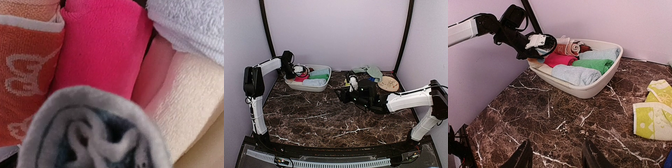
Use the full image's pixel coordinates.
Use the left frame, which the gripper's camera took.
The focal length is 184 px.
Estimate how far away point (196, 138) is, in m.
0.109
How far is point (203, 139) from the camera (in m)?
0.112
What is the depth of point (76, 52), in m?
0.120
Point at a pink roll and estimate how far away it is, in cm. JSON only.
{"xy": [103, 39], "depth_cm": 11.3}
